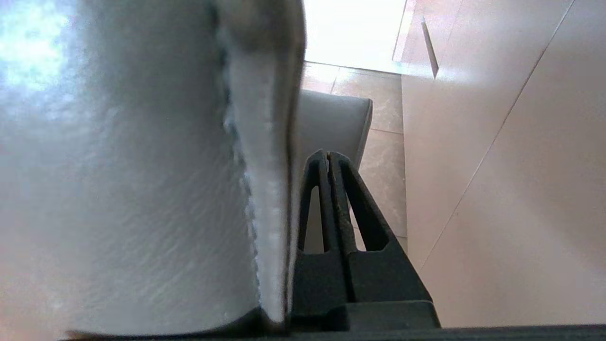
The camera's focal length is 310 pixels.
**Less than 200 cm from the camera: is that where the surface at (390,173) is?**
Yes.

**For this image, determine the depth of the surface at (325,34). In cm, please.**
Depth: 181.1 cm.

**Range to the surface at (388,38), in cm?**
173.4 cm, roughly.

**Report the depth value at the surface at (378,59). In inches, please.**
It's roughly 72.0 in from the lens.

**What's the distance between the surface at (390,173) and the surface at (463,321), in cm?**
Just about 76.9 cm.

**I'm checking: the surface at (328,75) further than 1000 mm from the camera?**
Yes.

